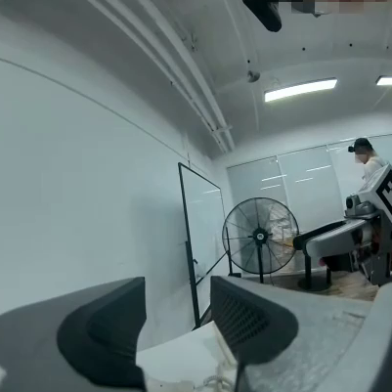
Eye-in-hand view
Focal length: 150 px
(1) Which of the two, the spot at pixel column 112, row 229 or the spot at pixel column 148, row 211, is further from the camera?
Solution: the spot at pixel column 148, row 211
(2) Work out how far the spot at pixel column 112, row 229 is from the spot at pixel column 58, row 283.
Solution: 408 mm
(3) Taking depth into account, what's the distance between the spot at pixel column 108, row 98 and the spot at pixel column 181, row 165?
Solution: 771 mm
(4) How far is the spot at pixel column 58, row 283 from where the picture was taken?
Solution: 408 mm
